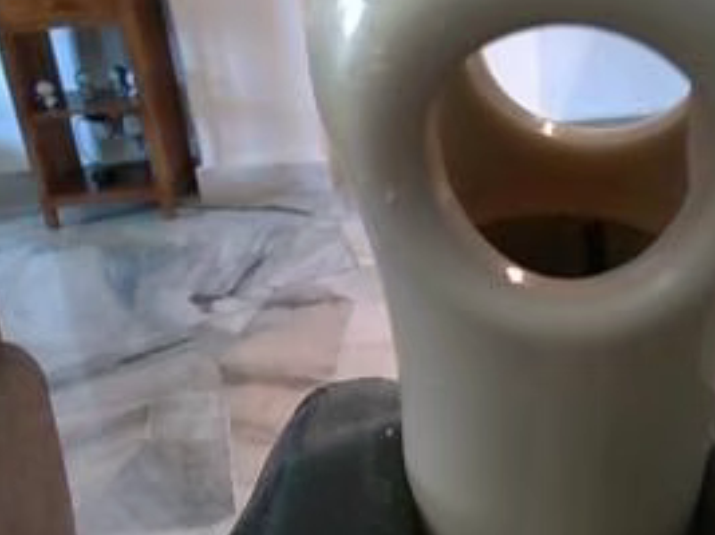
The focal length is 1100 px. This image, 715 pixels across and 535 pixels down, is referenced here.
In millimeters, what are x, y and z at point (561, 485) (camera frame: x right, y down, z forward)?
(12, 13, 65)

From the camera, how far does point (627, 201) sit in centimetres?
6.9

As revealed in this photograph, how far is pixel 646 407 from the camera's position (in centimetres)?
6.2

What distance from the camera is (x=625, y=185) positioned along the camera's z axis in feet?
0.227

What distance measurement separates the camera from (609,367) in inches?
2.39

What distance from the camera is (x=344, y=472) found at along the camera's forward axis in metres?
0.078

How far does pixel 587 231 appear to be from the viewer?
0.071 meters

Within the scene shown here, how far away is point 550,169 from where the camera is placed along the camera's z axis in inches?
2.79

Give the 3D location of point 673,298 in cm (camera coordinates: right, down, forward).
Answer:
(1.8, 0.2, 5.9)

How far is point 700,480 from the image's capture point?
71 millimetres

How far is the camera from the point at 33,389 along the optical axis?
3.143 ft

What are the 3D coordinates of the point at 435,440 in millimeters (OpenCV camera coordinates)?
(5, 11, 69)
